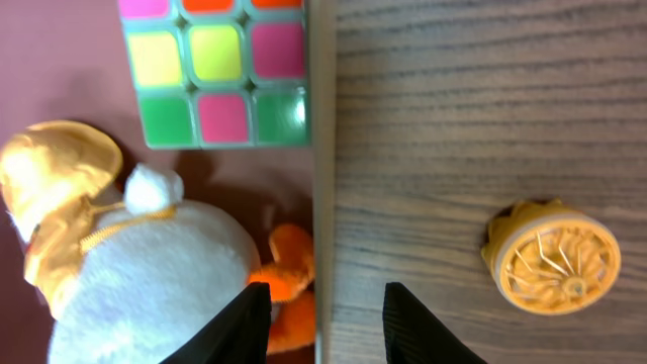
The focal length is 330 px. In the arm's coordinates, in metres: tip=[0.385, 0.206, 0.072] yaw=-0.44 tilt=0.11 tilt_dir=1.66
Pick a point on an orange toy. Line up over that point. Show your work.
Orange toy: pixel (288, 273)
Where the gripper would land: (329, 202)
Offset right in the image ≈ -0.017 m
Offset up in the image ≈ -0.022 m
Image right, in the arm's axes = (cos(yaw), sin(yaw)) = (cos(-0.44), sin(-0.44)) = (0.905, -0.426)
Image up, in the arm's axes = (-sin(yaw), cos(yaw)) = (0.426, 0.905)
Move = offset right × image right + offset up × image up = -0.017 × (0.905, -0.426) + (-0.022) × (0.426, 0.905) = (-0.025, -0.013) m
Goal = tip + move = (0.385, 0.206) + (-0.025, -0.013) = (0.360, 0.193) m
Length of the move = √((-0.025)² + (-0.013)²) = 0.028 m
Lined up before moving (within 0.02 m)? 0.028 ≥ 0.02, so no
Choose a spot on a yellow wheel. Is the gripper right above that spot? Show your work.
Yellow wheel: pixel (551, 251)
Where the gripper would land: (329, 202)
Offset right in the image ≈ 0.098 m
Offset up in the image ≈ -0.011 m
Image right, in the arm's axes = (cos(yaw), sin(yaw)) = (cos(-0.44), sin(-0.44)) = (0.905, -0.426)
Image up, in the arm's axes = (-sin(yaw), cos(yaw)) = (0.426, 0.905)
Move = offset right × image right + offset up × image up = 0.098 × (0.905, -0.426) + (-0.011) × (0.426, 0.905) = (0.084, -0.052) m
Goal = tip + move = (0.385, 0.206) + (0.084, -0.052) = (0.469, 0.154) m
Length of the move = √(0.084² + (-0.052)²) = 0.099 m
Lined up (within 0.02 m)? 0.099 ≥ 0.02, so no
